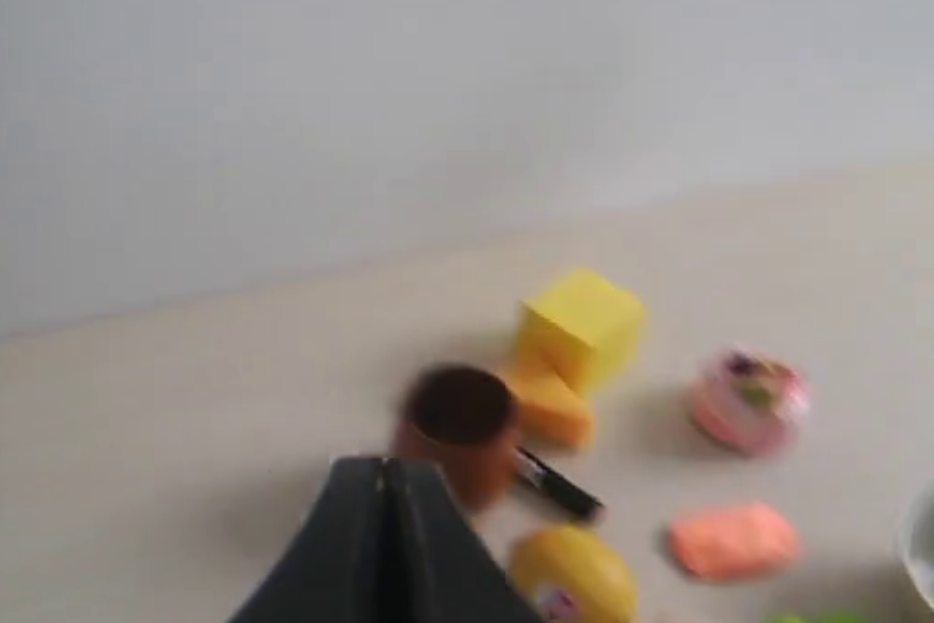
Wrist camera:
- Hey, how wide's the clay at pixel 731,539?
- About 3.9 cm.
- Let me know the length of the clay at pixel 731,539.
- About 7.7 cm.
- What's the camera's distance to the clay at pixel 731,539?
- About 51.0 cm.
